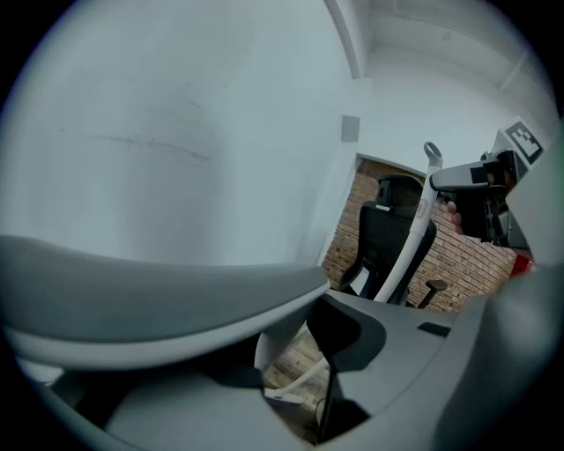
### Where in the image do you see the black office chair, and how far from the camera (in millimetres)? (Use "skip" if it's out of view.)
(383, 238), 607 mm

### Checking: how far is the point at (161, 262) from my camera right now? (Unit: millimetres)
Approximately 282 mm.

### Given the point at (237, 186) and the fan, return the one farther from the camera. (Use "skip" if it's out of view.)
skip

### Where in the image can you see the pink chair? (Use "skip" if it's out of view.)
skip

